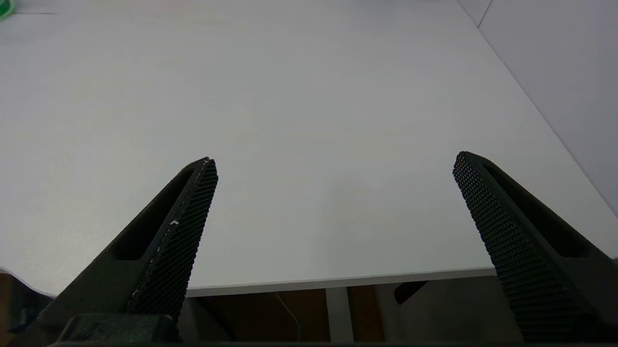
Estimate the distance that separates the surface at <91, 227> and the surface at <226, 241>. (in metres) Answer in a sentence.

In the real scene, the surface at <91, 227> and the surface at <226, 241> are separated by 0.090 metres, point to point.

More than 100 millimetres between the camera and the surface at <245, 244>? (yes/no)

Yes

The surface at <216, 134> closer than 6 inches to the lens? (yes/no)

No

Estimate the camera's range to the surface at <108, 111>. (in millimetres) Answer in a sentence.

In camera coordinates, the surface at <108, 111> has a depth of 267 millimetres.

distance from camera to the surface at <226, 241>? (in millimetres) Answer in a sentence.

The camera is separated from the surface at <226, 241> by 206 millimetres.

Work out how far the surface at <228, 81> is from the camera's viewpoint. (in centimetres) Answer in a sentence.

Measured from the camera, the surface at <228, 81> is 29.8 centimetres away.

